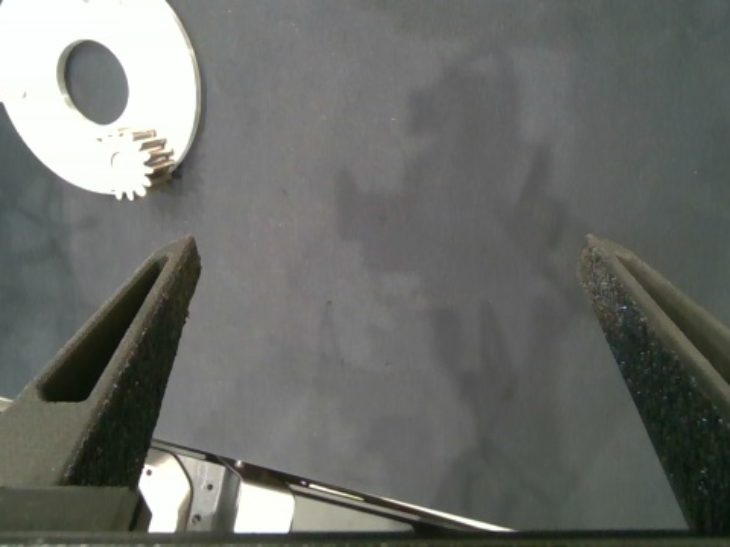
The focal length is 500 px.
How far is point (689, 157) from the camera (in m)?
0.257
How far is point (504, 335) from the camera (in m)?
0.314
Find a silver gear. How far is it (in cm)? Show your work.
Location: (142, 157)
Edge pixels: (133, 130), (146, 191)
Span in the image = sqrt((146 - 133)^2 + (191 - 130)^2) = 62 px
Actual span: about 3.6 cm
Depth = focal length * actual span / span in the image = 500 * 3.6 / 62 = 29.0 cm
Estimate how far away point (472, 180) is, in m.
0.284
